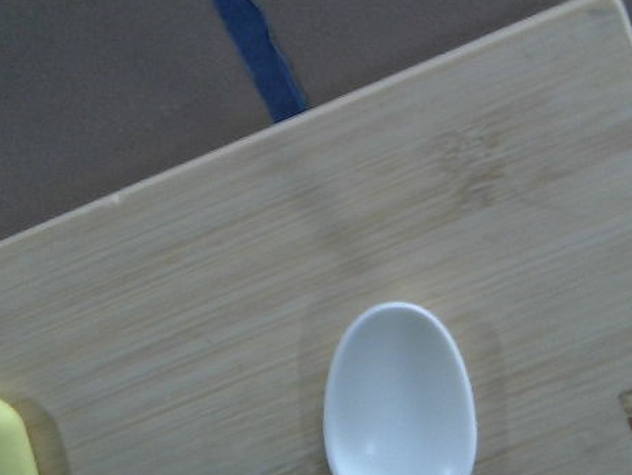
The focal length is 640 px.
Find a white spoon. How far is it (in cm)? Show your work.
Pixel: (398, 399)
Opposite edges: (324, 442), (475, 442)
Size in the image = 475 − 324 = 151 px
Physical size ≈ 3.4 cm
Depth = focal length × physical size / size in the image = 640 × 3.4 / 151 = 14.4 cm
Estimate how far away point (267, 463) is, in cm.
15.2
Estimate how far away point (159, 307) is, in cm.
14.9
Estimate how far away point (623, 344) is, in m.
0.146
